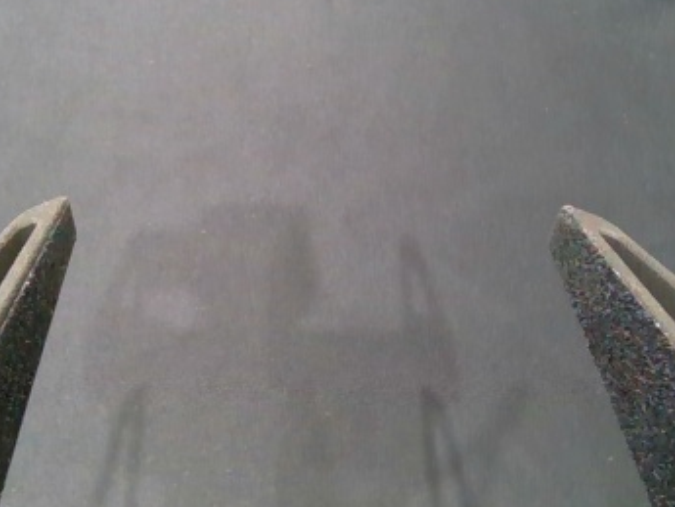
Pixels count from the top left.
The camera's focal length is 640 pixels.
Pixel (x=245, y=429) sits 21 cm from the camera.
From where the picture was taken, pixel (x=550, y=480) is about 22 cm away.
Of pixel (x=480, y=220) and pixel (x=265, y=502), the one nearer the lens is pixel (x=265, y=502).
The distance between the camera and pixel (x=392, y=339) comes out to 23 cm.
